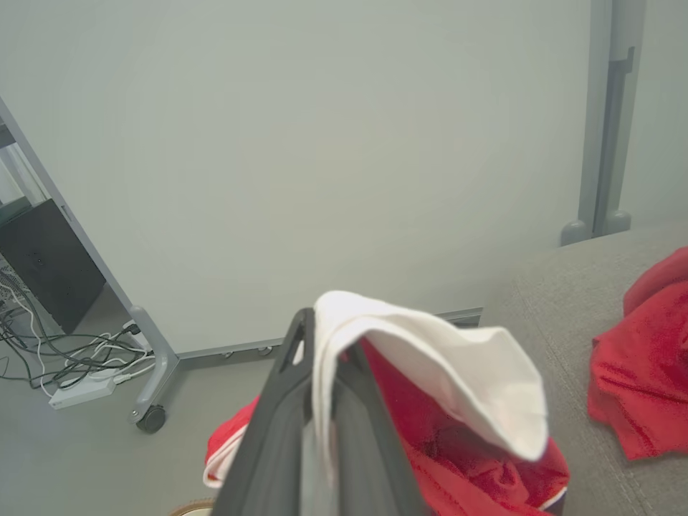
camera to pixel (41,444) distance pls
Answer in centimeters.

About 81 cm

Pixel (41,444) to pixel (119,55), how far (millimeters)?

About 957 mm

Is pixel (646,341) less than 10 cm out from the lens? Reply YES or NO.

NO

